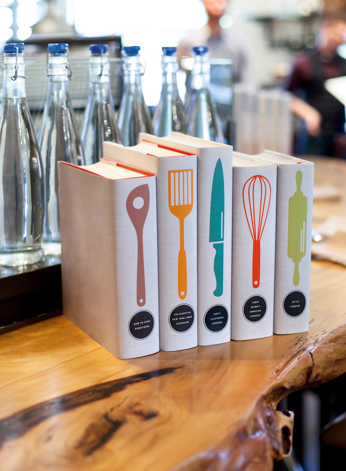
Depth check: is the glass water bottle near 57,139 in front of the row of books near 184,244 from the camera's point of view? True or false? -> false
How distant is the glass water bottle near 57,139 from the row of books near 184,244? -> about 0.300 meters
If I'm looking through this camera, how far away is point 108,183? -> about 0.962 meters
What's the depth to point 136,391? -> about 0.931 meters
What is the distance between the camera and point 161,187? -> about 0.986 meters
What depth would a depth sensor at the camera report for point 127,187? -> about 0.960 meters
